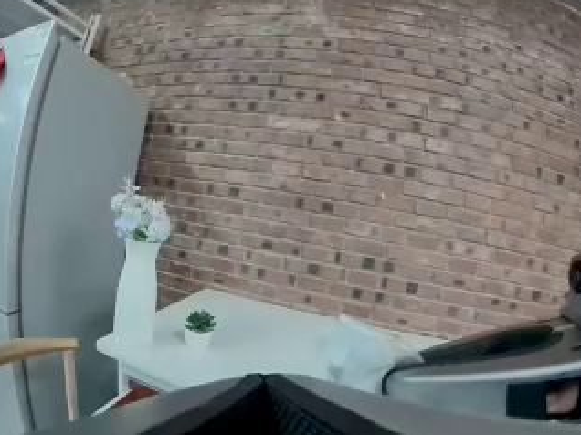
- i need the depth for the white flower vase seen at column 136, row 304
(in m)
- 0.554 metres
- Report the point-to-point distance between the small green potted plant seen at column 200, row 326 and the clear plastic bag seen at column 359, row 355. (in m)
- 0.539 metres
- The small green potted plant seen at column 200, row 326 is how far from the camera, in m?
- 0.608 metres
